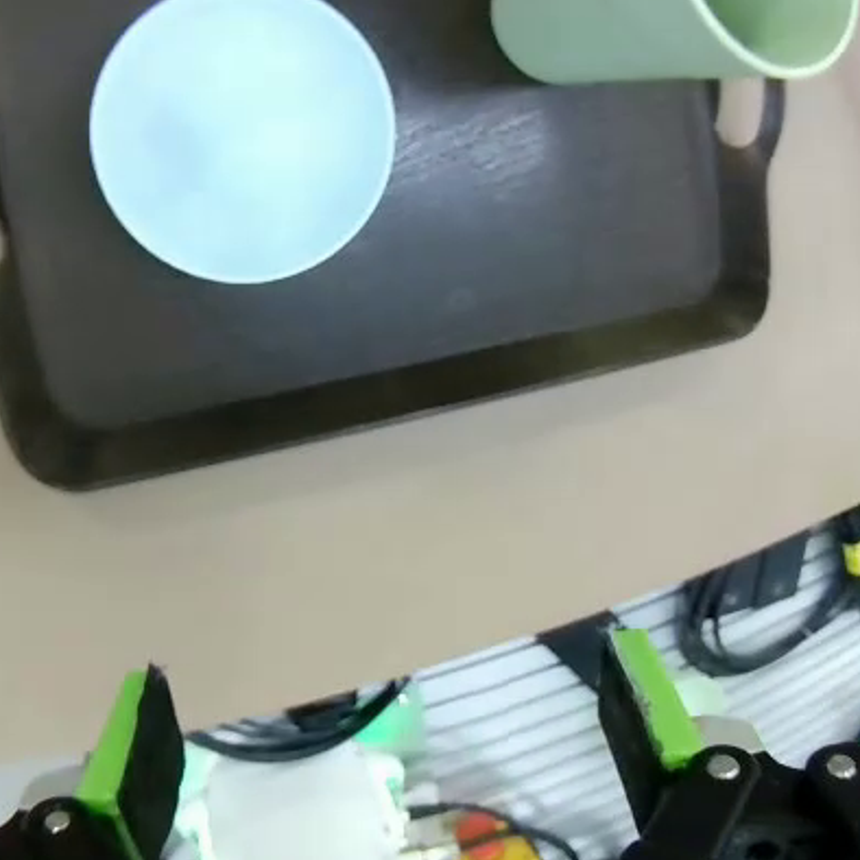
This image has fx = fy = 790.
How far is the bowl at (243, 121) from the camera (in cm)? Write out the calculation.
True size ~ 13.1 cm
Edges: (90, 130), (393, 130)
Size in pixels = 393 - 90 = 303 px
Depth = focal length * true size / size in pixels = 790 * 13.1 / 303 = 34.2 cm
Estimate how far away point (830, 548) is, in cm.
64.8
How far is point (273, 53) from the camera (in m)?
0.320
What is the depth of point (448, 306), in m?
0.394
